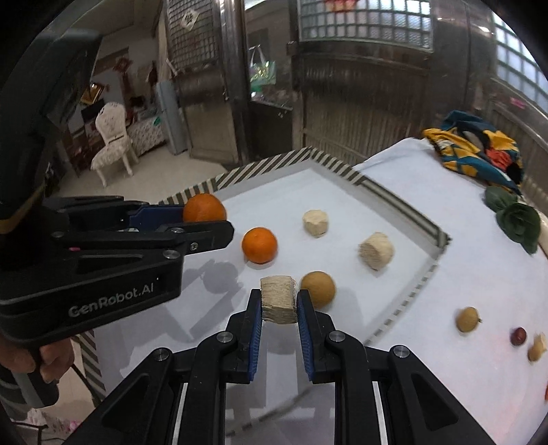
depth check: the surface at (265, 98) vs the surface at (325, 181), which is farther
the surface at (265, 98)

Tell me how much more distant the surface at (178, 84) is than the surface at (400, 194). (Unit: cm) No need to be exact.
around 125 cm

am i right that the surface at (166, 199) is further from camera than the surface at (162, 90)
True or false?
false

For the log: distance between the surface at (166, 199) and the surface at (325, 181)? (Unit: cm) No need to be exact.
around 21 cm

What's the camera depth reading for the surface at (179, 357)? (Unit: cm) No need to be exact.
around 7 cm

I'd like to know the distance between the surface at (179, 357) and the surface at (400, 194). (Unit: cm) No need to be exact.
around 31 cm

